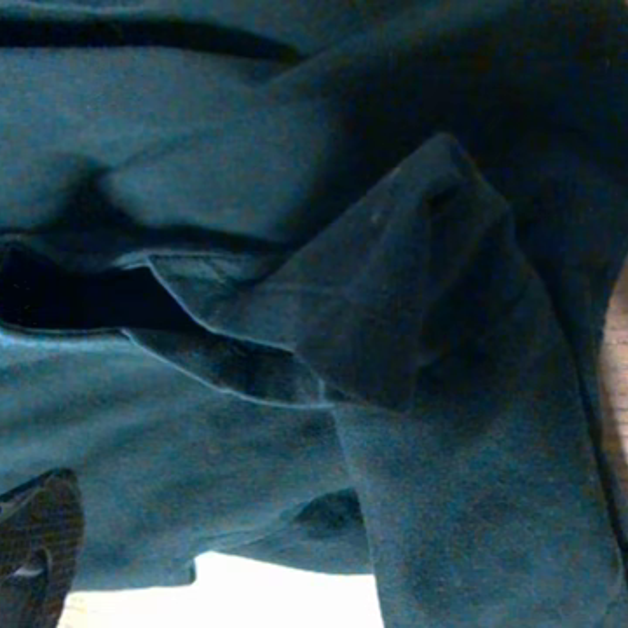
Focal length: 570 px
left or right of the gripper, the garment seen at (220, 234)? Left.
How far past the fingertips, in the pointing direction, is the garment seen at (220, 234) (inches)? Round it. 3 in.
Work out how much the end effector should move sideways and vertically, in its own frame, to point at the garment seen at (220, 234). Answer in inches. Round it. Left by 1 in, then up by 1 in.
